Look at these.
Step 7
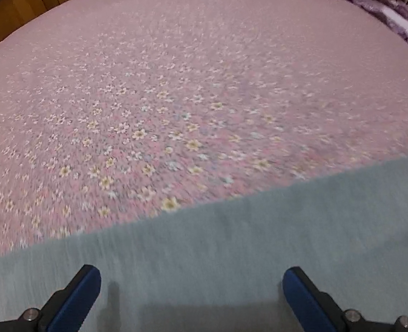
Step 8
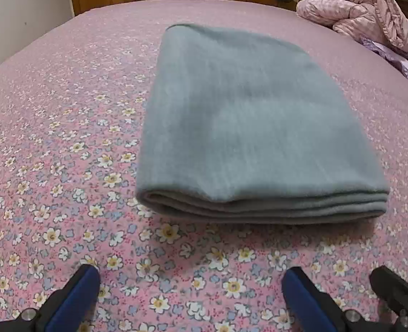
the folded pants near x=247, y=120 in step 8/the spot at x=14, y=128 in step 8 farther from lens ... spot at x=14, y=128 in step 8
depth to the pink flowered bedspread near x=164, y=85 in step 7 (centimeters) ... 23
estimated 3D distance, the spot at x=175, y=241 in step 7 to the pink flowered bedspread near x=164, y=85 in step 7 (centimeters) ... 17
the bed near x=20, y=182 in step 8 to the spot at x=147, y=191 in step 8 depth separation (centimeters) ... 5
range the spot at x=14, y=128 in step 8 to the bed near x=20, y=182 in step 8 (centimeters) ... 10
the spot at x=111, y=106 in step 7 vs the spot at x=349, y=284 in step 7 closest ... spot at x=349, y=284 in step 7
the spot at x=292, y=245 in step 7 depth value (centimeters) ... 14
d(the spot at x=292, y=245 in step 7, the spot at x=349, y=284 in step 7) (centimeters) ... 6
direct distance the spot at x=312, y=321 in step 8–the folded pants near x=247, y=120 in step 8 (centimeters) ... 10
